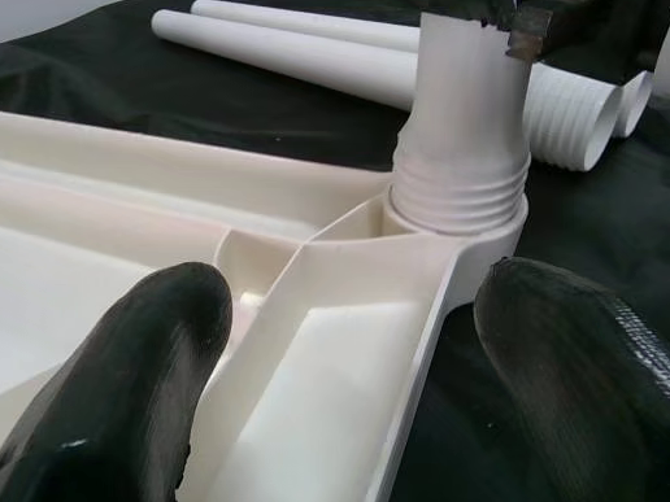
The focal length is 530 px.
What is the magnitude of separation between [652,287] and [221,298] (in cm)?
21.0

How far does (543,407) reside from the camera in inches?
3.16

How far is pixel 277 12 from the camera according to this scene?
0.412 meters

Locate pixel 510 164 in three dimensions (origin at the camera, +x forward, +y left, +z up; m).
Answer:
(0.200, -0.066, 0.033)

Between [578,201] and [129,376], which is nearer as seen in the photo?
[129,376]

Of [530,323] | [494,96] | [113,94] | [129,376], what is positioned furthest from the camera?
[113,94]

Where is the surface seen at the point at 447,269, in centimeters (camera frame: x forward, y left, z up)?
(19.8, -4.2, -0.7)

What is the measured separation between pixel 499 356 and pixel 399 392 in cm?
8.7

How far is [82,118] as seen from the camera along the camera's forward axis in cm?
37.0

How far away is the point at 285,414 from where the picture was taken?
17.6 centimetres

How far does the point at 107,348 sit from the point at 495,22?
0.125 m

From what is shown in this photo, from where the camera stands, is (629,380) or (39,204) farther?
(39,204)

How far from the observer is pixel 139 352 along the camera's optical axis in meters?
0.066

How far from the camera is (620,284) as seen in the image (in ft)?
0.770

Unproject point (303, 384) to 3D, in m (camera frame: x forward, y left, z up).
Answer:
(0.185, 0.011, -0.048)

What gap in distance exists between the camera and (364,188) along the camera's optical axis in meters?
0.239

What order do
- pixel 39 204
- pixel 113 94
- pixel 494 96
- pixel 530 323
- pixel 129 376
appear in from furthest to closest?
pixel 113 94, pixel 39 204, pixel 494 96, pixel 530 323, pixel 129 376

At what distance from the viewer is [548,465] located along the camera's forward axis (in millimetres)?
78

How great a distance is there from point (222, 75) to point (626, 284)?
33.1cm

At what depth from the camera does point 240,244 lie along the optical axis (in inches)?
8.45

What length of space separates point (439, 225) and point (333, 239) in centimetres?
4.2

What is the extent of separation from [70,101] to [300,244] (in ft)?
0.935

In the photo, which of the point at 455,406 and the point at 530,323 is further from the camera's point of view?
the point at 455,406
